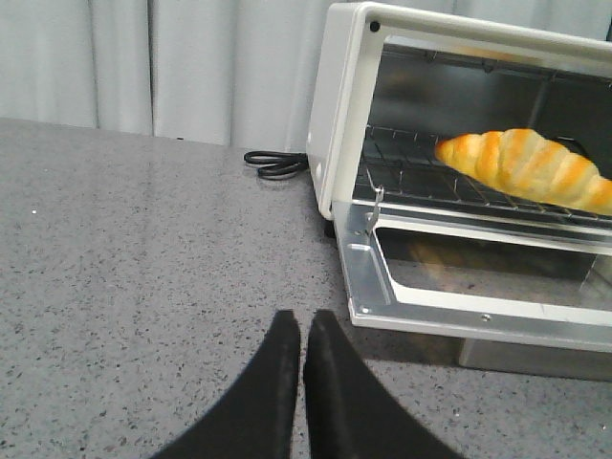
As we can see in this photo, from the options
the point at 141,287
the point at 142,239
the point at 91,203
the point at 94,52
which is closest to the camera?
the point at 141,287

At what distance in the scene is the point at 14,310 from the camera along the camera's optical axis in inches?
11.19

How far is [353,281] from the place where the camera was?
0.300m

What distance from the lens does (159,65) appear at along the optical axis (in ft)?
2.023

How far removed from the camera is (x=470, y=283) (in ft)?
1.277

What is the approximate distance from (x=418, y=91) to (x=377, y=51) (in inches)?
8.52

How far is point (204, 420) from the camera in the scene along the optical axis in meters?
0.068

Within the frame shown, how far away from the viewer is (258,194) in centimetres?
51.1

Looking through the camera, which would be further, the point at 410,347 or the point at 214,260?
the point at 214,260

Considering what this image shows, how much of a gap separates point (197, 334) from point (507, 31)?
306 mm

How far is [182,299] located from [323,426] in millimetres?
259

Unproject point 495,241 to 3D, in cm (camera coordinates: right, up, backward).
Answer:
(15.7, -2.6, -39.3)

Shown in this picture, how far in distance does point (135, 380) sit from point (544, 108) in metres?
0.528

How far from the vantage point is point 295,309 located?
32.5cm

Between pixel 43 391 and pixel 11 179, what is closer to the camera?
pixel 43 391

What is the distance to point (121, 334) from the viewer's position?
0.914ft

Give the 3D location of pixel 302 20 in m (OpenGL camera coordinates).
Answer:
(-0.005, 0.246, -0.614)

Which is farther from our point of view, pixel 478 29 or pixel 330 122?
pixel 330 122

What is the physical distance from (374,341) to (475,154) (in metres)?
0.189

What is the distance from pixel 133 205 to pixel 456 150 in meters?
0.297

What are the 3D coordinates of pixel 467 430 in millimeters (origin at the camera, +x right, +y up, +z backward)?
(84, -115, -249)

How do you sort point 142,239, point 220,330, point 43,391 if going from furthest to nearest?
point 142,239, point 220,330, point 43,391

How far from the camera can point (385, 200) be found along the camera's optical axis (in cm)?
43.3
